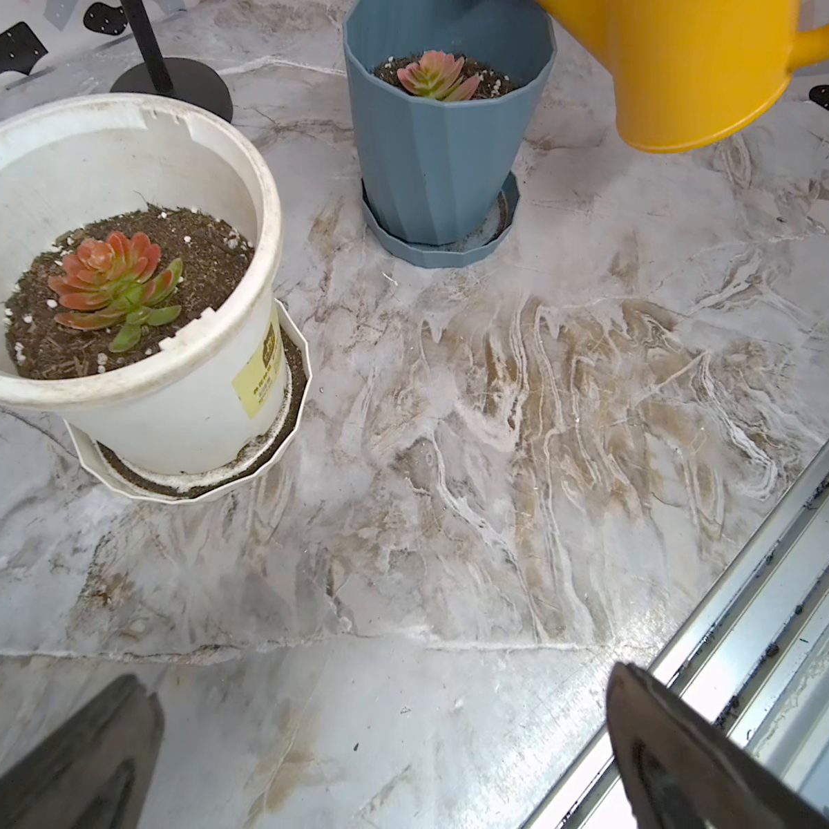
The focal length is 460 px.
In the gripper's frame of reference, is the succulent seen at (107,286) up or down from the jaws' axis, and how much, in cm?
4.5 up
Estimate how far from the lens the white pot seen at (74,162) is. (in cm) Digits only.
24.7
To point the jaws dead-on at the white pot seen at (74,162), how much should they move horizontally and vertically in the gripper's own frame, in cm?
16.4 to the left / 9.7 up
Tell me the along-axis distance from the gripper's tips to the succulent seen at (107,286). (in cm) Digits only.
17.5
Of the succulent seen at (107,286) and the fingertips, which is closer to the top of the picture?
the succulent seen at (107,286)
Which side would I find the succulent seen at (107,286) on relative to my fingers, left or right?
left
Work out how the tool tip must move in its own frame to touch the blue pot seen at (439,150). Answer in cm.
3.6 to the right / 10.5 up / 27.5 forward
